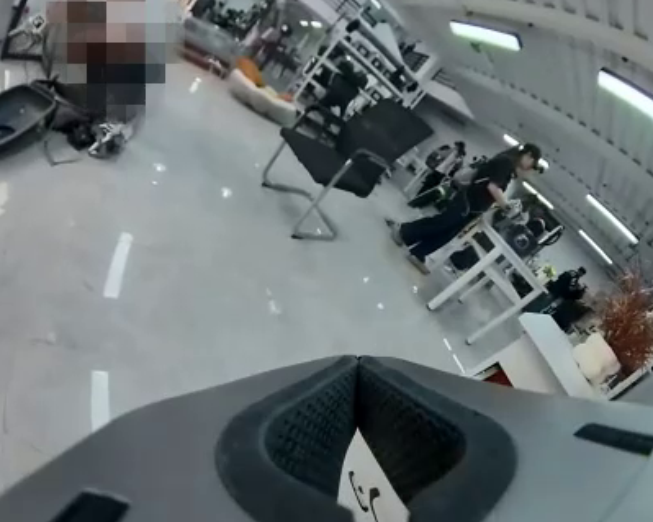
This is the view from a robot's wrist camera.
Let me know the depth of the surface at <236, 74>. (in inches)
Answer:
94.0 inches
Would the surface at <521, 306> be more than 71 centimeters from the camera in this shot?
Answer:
yes
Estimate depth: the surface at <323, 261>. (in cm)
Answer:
147.7 centimeters
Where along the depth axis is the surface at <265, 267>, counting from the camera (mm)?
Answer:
1159 millimeters
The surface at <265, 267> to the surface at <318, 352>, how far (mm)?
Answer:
451 millimeters
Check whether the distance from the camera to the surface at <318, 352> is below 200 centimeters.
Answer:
yes
